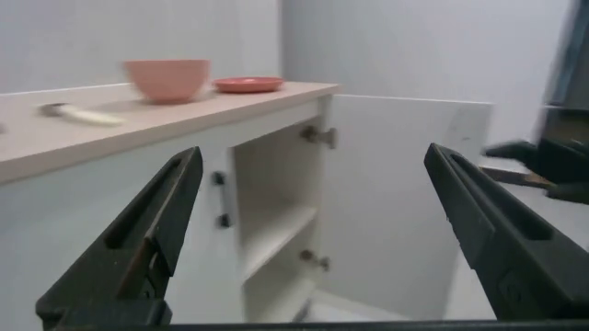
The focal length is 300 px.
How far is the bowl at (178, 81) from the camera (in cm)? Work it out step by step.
Real size: about 12.2 cm
Edge pixels: (132, 81), (205, 81)
Size in pixels = 205 - 132 = 73 px
Distance from the camera = focal length * real size / size in pixels = 300 * 12.2 / 73 = 50.1 cm
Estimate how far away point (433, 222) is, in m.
0.817
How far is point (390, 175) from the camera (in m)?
0.818
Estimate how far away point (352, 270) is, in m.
0.952
